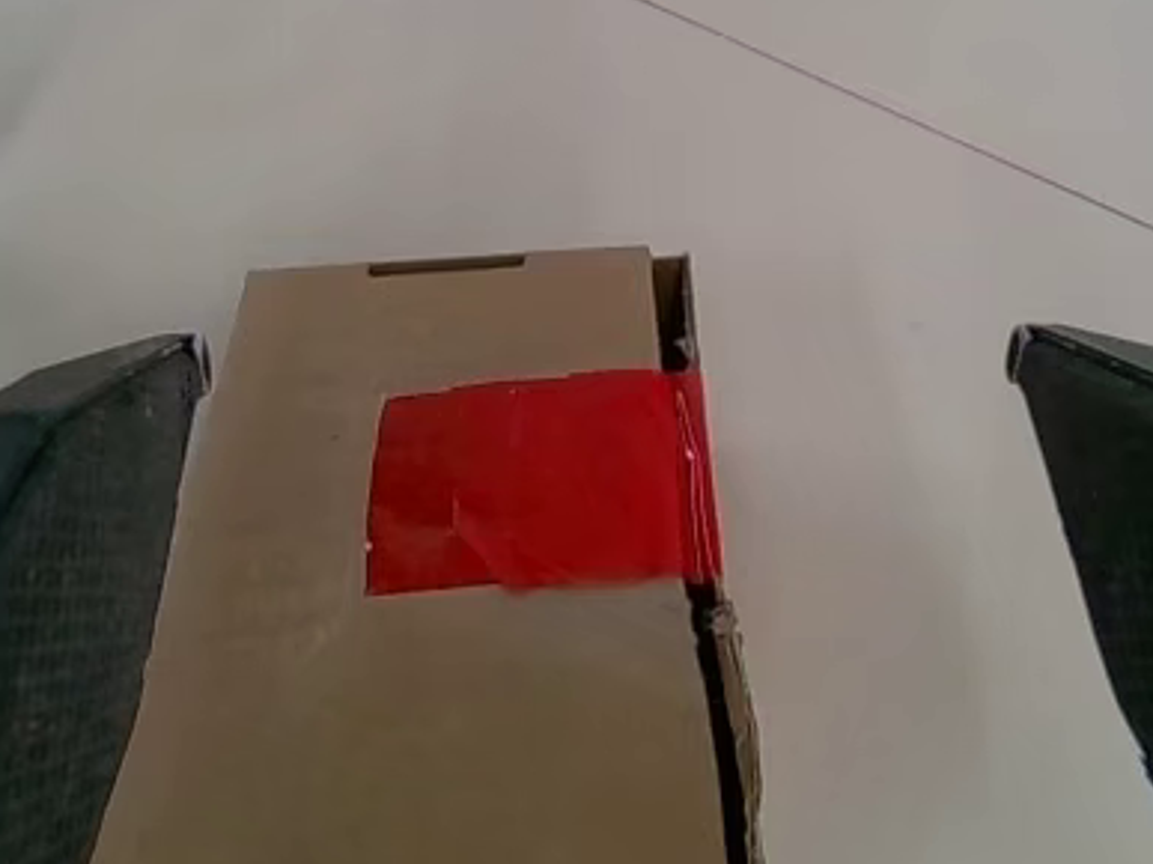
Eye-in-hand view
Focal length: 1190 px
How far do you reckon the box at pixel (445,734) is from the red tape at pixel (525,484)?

4.7 cm

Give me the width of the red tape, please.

5.9 cm

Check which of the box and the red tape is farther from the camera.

The red tape

